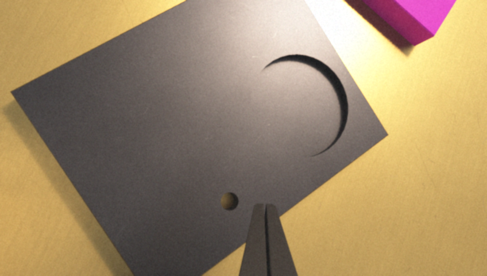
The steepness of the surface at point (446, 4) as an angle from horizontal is 0°.
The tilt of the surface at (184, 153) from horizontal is 0°.
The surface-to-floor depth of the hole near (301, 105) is 0.2 inches.
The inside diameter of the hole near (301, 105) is 1.9 inches.
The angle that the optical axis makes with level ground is 75°.
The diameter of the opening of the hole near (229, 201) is 0.3 inches.
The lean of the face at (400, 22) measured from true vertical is 0°.
